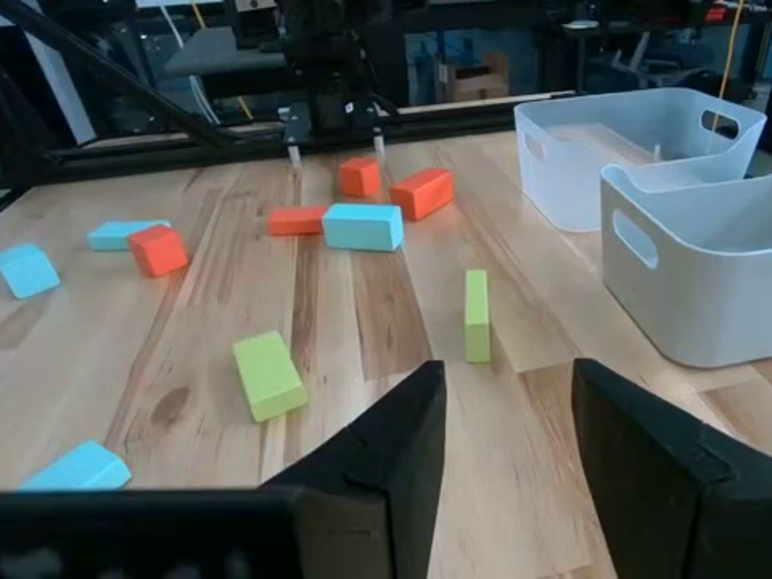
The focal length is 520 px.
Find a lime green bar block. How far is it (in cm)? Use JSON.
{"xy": [275, 393], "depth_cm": 28.4}
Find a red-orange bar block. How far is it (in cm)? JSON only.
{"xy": [290, 219], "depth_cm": 47.6}
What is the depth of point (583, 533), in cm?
22.9
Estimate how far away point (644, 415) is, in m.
0.077
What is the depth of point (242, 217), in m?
0.520
